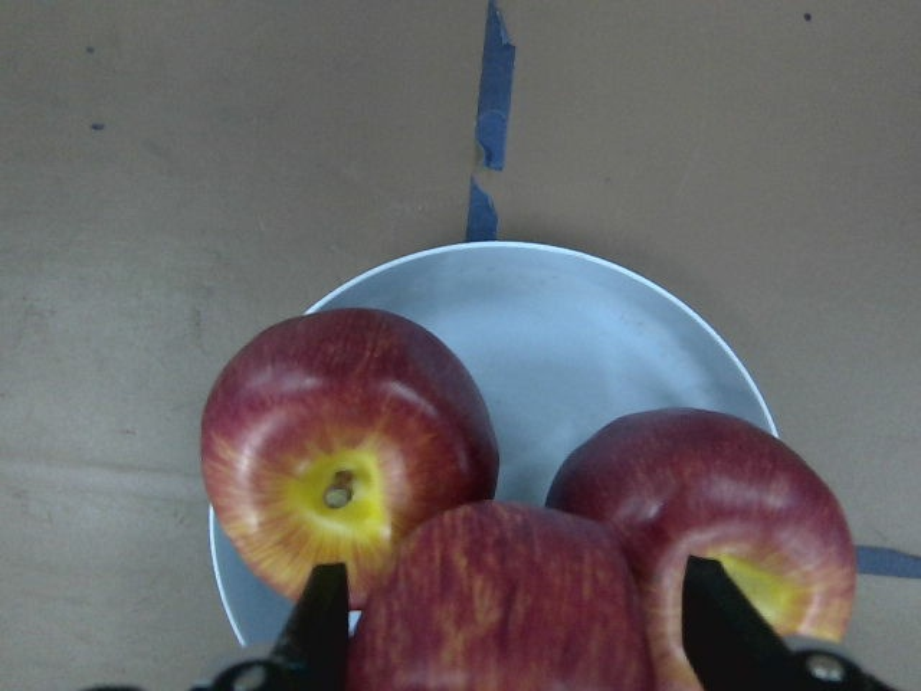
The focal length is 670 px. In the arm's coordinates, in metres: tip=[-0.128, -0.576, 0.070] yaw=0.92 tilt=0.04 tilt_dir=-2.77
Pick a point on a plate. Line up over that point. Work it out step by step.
Plate: pixel (576, 324)
Where the gripper would land: (506, 506)
Error right in the picture ≈ 0.023 m
Error up in the picture ≈ 0.061 m
Picture right, in the arm's axes = (cos(yaw), sin(yaw)) = (cos(0.92), sin(0.92)) = (0.606, 0.796)
Picture up, in the arm's axes = (-sin(yaw), cos(yaw)) = (-0.796, 0.606)
Move = error right * picture right + error up * picture up = 0.023 * (0.606, 0.796) + 0.061 * (-0.796, 0.606) = (-0.035, 0.055) m
Goal = tip + move = (-0.128, -0.576) + (-0.035, 0.055) = (-0.163, -0.521) m
Distance to move = sqrt((-0.035)^2 + 0.055^2) = 0.065 m
Lined up to begin with (within 0.02 m)? 0.065 >= 0.02, so no
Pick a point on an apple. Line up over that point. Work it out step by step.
Apple: pixel (495, 598)
Where the gripper would land: (506, 506)
Error right in the picture ≈ -0.005 m
Error up in the picture ≈ 0.018 m, ignoring height (the point only appears below the landing spot because of the viewpoint)
Picture right, in the arm's axes = (cos(yaw), sin(yaw)) = (cos(0.92), sin(0.92)) = (0.606, 0.796)
Picture up, in the arm's axes = (-sin(yaw), cos(yaw)) = (-0.796, 0.606)
Move = error right * picture right + error up * picture up = -0.005 * (0.606, 0.796) + 0.018 * (-0.796, 0.606) = (-0.017, 0.007) m
Goal = tip + move = (-0.128, -0.576) + (-0.017, 0.007) = (-0.145, -0.569) m
Distance to move = sqrt((-0.017)^2 + 0.007^2) = 0.018 m
Lined up to begin with (within 0.02 m)? 0.018 < 0.02, so yes
